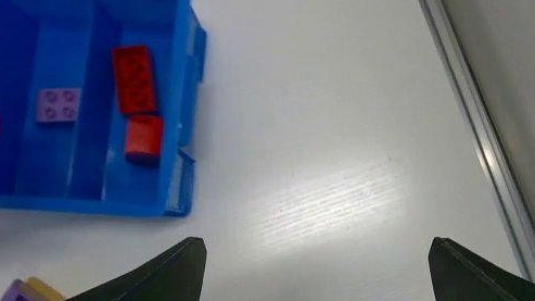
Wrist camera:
Question: If the gripper moved sideways into the red lego at 134,74, which side of the gripper, right or left, would trail behind the contact, as the camera sees it?
Answer: right

Question: Which side of the purple brick at 59,103 is its far side from the gripper, left or right, as the camera sees it?
Answer: left

Question: Going by the picture, should the red lego at 134,74 be shifted left or right to make it more off-centre?
Answer: left

Question: If a hand at the photo's centre retreats from the purple brick at 59,103, does it go left or right?
Answer: right

